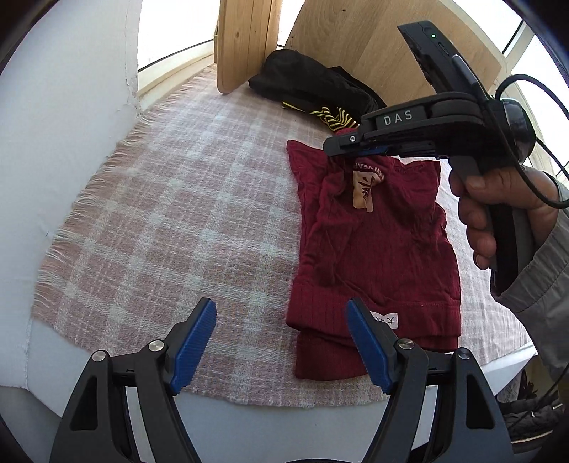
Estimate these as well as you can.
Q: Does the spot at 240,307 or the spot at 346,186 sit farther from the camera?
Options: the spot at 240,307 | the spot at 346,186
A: the spot at 346,186
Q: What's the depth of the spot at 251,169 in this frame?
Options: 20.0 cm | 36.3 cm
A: 20.0 cm
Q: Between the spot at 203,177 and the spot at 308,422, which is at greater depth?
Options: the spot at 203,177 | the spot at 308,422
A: the spot at 203,177
